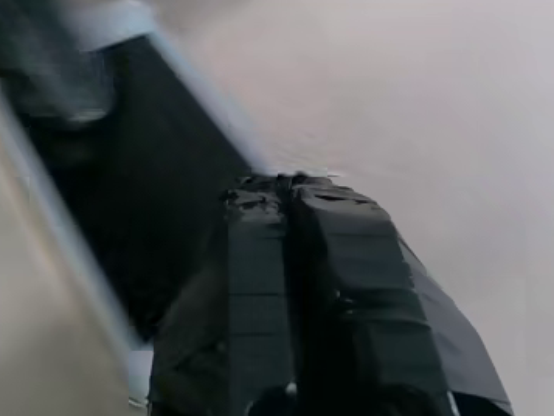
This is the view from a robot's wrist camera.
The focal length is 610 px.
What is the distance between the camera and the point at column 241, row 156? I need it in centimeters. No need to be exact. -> 16 centimeters
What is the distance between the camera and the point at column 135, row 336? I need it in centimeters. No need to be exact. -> 14 centimeters
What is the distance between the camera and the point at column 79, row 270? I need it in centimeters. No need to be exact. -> 14 centimeters
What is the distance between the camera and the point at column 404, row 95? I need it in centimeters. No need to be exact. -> 18 centimeters
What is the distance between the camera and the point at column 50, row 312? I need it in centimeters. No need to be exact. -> 14 centimeters
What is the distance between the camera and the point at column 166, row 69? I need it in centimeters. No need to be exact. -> 17 centimeters
